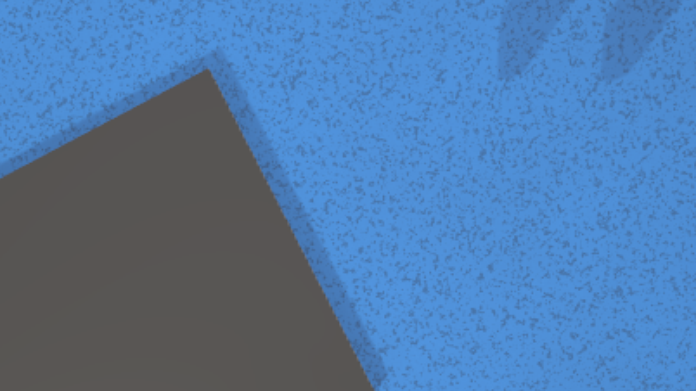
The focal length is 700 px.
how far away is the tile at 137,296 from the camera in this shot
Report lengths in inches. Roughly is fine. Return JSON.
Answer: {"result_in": 7}
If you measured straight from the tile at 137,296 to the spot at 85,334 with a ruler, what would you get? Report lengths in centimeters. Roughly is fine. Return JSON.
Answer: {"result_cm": 2}
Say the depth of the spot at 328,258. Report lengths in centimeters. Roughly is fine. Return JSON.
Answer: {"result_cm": 18}
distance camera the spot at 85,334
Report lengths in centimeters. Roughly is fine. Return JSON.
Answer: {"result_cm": 18}
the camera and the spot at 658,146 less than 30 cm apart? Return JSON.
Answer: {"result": true}
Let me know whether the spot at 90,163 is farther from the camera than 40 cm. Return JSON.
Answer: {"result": false}
